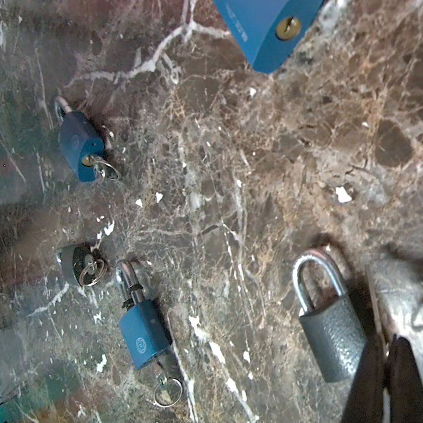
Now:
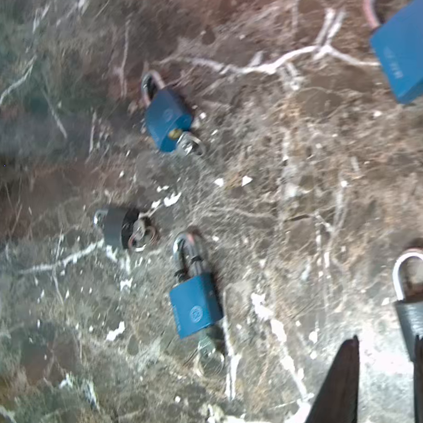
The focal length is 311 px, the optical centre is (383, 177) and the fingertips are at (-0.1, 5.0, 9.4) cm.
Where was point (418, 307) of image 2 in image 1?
[321, 320]
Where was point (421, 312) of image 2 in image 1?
[324, 325]
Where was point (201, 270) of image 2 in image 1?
[141, 298]
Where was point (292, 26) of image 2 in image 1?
[158, 8]
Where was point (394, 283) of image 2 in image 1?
[298, 293]
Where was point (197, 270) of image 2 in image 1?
[137, 299]
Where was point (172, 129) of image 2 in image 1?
[84, 156]
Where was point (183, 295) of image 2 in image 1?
[128, 326]
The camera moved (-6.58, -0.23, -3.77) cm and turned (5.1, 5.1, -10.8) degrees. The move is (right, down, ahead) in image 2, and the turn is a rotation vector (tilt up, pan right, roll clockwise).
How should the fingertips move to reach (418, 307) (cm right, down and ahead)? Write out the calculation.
Match in image 1: (321, 320)
Lens distortion: small
Corrected for the turn = (321, 320) rotated by (-5.1, -5.1, 10.8) degrees = (258, 341)
Parallax in x = 258 - 418 = -160 px
Pixels from centre = 258 - 383 = -125 px
Depth = (focal length × move right - pixels from centre × move ahead) / parallax = (311 × (-6.58) - (-125) × (-3.77)) / (-160) = (-2046.38 - 471.25) / (-160) = -2517.63 / (-160) = 15.7 cm
Right of the camera ≈ 1.8 cm
Down from the camera ≈ 6.1 cm
Offset = (right, down, depth) - fingertips = (1.8, 6.1, 15.7) - (-0.1, 5.0, 9.4) = (1.9, 1.1, 6.3) cm
Between the fingers? no
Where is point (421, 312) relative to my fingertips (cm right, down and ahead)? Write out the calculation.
Match in image 1: (324, 325)
Lens distortion: small
Corrected for the turn = (324, 325) rotated by (-5.1, -5.1, 10.8) degrees = (260, 347)
Parallax in x = 260 - 421 = -161 px
Pixels from centre = 260 - 383 = -123 px
Depth = (focal length × move right - pixels from centre × move ahead) / parallax = (311 × (-6.58) - (-123) × (-3.77)) / (-161) = (-2046.38 - 463.71) / (-161) = -2510.09 / (-161) = 15.6 cm
Right of the camera ≈ 1.9 cm
Down from the camera ≈ 6.3 cm
Offset = (right, down, depth) - fingertips = (1.9, 6.3, 15.6) - (-0.1, 5.0, 9.4) = (2.0, 1.3, 6.2) cm
Between the fingers? no
